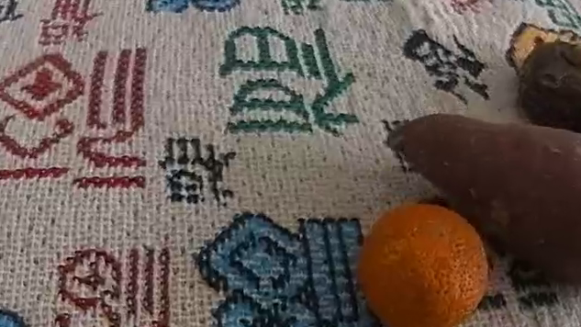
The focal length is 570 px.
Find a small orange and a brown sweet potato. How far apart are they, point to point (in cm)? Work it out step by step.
Small orange: at (421, 263), depth ≈ 12.6 cm
Brown sweet potato: at (564, 201), depth ≈ 13.5 cm
Offset in the image plane ≈ 4.3 cm
Depth offset = 13.5 - 12.6 = 0.9 cm
Distance = √(offset in the image plane² + depth offset²) = √(4.3² + 0.9²) = 4.4 cm
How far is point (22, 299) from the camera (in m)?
0.126
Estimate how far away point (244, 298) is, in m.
0.138
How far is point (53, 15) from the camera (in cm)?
18.7
